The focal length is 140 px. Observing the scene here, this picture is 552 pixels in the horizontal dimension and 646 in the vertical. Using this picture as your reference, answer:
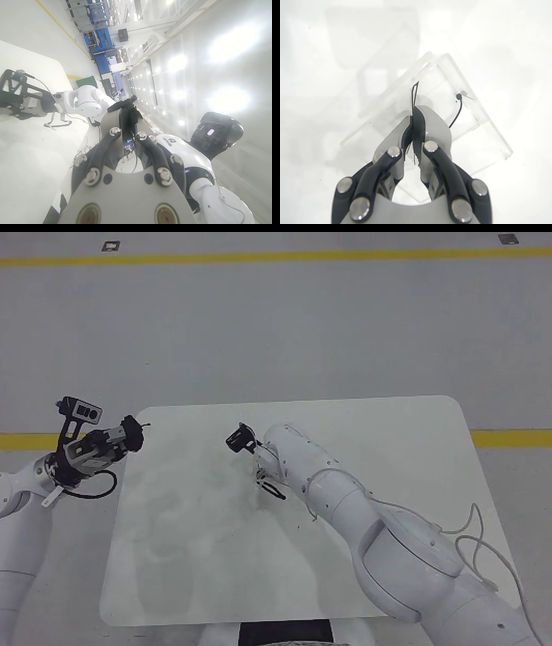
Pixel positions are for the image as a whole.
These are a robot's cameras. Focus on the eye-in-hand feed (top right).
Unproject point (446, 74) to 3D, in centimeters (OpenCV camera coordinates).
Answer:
(2.6, -3.2, 11.7)

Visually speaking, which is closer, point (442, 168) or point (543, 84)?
point (442, 168)

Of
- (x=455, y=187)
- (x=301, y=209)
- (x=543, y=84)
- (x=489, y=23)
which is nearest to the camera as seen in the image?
(x=455, y=187)

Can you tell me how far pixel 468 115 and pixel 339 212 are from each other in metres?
0.12

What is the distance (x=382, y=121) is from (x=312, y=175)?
0.11 metres

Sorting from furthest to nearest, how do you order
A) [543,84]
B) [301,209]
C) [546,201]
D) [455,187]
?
[546,201] → [301,209] → [543,84] → [455,187]

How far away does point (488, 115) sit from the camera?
135mm

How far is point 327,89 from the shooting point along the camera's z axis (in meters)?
0.12

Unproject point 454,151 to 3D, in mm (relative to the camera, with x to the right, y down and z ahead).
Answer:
(44, 45, 152)

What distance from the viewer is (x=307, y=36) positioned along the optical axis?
98 millimetres

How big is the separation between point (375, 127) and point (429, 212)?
94 mm

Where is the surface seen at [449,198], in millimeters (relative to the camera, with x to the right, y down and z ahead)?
(15, 39, 60)

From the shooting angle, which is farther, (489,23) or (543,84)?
(543,84)

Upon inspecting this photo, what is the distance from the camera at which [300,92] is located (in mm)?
114

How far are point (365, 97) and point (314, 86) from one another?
0.140ft

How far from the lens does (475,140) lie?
148mm

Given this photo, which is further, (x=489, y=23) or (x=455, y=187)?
(x=489, y=23)

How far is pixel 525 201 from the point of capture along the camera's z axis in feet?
0.65

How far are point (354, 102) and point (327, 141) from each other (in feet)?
0.18

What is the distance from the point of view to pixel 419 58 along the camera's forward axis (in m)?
0.11

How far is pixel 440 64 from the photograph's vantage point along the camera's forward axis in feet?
0.37

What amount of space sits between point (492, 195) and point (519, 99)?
0.14 meters

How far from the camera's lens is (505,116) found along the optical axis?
0.450ft
